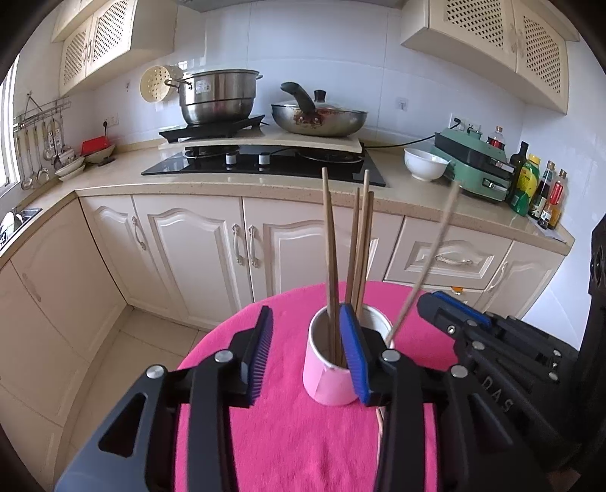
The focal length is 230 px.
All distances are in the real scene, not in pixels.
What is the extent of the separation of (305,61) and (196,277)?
99.2 cm

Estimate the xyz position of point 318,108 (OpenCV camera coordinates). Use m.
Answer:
(0.037, -0.393, 0.544)

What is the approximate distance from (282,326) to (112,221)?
82.6 cm

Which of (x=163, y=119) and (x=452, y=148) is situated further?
(x=163, y=119)

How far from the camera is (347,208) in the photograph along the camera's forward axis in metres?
0.539

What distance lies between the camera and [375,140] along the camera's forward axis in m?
0.934

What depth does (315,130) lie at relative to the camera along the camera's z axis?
23.69 inches

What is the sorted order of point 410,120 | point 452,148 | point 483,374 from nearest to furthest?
point 483,374 < point 452,148 < point 410,120

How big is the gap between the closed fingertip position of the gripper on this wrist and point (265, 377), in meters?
0.187

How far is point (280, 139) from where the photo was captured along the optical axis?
59.7cm

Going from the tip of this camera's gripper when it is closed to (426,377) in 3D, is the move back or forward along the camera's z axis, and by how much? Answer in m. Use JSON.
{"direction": "back", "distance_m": 0.062}

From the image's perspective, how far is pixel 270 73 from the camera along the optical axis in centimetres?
79.6

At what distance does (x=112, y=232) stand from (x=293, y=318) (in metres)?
0.868

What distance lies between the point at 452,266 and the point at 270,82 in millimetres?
1020

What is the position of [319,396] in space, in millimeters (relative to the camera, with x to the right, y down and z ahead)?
(17, 161, 226)

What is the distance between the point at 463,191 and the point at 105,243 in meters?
1.439

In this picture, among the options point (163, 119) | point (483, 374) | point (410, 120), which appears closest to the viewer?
point (483, 374)

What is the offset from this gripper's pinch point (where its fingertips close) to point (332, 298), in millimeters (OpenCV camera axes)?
(27, 8, 91)

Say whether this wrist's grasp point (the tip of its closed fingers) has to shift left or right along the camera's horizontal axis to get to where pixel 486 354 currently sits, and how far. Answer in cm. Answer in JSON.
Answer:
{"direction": "right", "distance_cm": 8.1}

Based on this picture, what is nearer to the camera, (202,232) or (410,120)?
(202,232)

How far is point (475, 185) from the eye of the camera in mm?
568

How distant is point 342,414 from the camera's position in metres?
0.227

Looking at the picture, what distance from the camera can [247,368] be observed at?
74 mm

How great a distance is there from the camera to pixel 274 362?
281 mm

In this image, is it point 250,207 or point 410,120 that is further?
point 410,120

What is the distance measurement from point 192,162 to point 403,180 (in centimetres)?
67.5

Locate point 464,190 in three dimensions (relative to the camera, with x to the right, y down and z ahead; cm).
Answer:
(55.9, -22.3, 65.9)
